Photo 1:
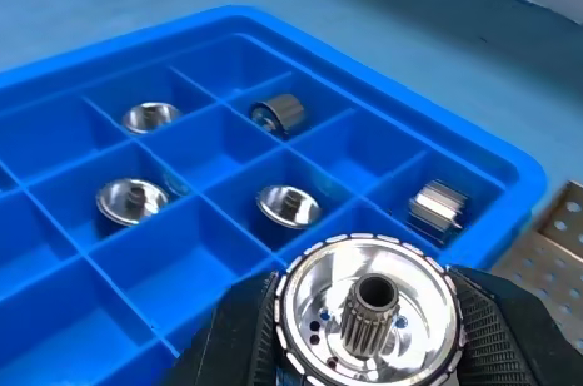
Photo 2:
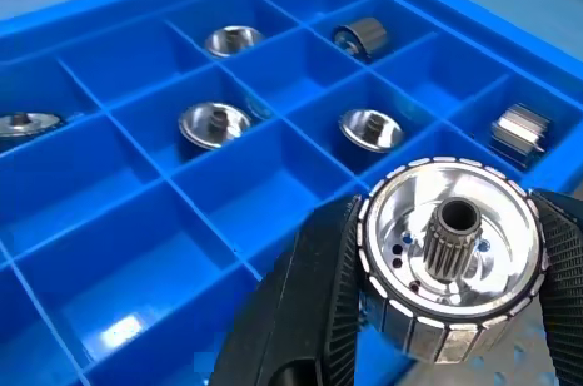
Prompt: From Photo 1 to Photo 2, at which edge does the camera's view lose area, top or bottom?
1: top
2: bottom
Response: 1

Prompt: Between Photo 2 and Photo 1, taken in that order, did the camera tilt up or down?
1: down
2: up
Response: 2

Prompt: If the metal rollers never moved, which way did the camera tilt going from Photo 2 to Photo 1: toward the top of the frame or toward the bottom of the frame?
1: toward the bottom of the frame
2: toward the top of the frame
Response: 2

